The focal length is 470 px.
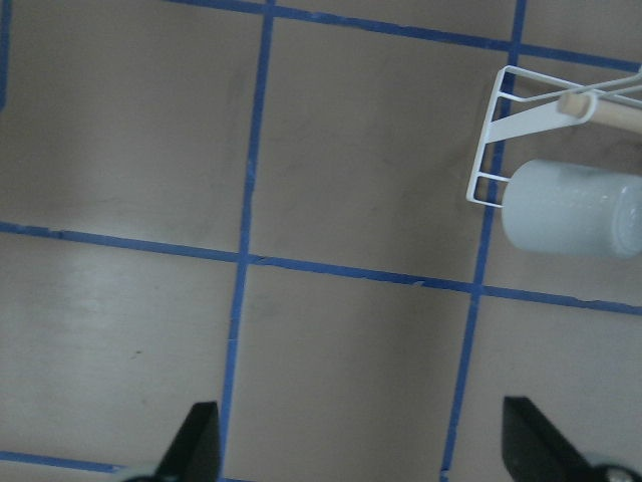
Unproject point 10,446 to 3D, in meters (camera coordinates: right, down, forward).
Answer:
(-0.325, 0.213, 0.481)

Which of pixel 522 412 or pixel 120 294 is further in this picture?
pixel 120 294

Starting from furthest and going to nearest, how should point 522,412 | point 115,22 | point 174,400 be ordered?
point 174,400, point 115,22, point 522,412

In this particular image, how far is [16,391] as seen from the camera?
1.557 feet

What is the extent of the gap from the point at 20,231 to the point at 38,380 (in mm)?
152

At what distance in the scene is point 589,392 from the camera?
0.494 m

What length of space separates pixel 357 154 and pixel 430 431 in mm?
300

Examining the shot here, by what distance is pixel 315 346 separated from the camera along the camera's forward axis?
1.572 feet

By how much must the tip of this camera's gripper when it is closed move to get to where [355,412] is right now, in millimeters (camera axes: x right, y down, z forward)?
(22, 121, 328)

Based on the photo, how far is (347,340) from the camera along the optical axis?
480mm

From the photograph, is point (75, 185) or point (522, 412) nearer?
point (522, 412)

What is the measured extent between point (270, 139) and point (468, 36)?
0.216m

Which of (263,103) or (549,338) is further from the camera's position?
(549,338)

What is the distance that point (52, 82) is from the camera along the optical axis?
0.443m

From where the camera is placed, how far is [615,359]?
0.491 metres

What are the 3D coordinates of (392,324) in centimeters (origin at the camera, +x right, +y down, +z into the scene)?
(7.2, 8.6, 47.9)

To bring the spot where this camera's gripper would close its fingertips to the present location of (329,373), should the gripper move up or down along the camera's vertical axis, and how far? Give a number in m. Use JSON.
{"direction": "down", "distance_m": 0.079}

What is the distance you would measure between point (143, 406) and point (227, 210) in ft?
0.723

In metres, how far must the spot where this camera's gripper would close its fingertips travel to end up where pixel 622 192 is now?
0.252

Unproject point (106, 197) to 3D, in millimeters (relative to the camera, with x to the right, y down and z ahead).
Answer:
(-212, -43, 456)

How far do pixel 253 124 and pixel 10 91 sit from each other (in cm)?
23.3

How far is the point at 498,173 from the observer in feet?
1.527

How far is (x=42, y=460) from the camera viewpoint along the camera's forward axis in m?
0.483

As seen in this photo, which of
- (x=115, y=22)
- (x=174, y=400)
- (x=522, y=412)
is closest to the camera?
(x=522, y=412)

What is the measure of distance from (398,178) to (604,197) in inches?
7.52

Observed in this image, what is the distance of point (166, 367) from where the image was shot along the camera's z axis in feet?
1.564

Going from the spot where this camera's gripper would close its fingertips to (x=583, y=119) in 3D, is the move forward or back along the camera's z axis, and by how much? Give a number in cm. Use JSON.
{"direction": "forward", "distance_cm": 13.0}
